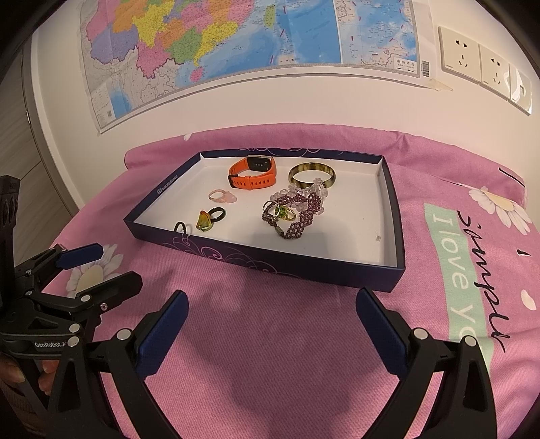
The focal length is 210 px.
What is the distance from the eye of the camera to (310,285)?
15.7cm

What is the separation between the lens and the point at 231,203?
248 millimetres

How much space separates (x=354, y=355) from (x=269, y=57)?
1.354ft

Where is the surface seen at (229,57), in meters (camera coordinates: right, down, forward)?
(-0.077, -0.322, 0.272)

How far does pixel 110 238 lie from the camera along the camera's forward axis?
0.241 m

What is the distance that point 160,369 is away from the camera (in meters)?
0.115

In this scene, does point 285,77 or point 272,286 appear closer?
point 272,286

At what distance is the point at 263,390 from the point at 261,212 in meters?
0.174

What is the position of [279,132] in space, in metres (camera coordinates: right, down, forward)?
(0.016, -0.180, 0.340)

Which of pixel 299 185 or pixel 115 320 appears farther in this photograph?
pixel 299 185

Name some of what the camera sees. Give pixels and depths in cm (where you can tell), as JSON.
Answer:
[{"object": "orange smartwatch", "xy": [253, 177], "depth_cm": 25.2}, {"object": "tortoiseshell bangle", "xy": [312, 175]}, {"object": "dark blue box tray", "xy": [270, 266], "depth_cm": 16.2}, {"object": "black ring", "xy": [221, 216]}, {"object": "pink ring", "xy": [221, 195]}]

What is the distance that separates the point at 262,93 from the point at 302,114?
8.4 cm

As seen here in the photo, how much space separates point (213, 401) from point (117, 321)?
123 mm

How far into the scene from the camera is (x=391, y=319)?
0.072 meters

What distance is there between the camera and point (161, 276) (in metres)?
0.182

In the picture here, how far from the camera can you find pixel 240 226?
21.6 centimetres

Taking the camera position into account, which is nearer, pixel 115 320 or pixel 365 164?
pixel 115 320

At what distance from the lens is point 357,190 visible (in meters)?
0.234
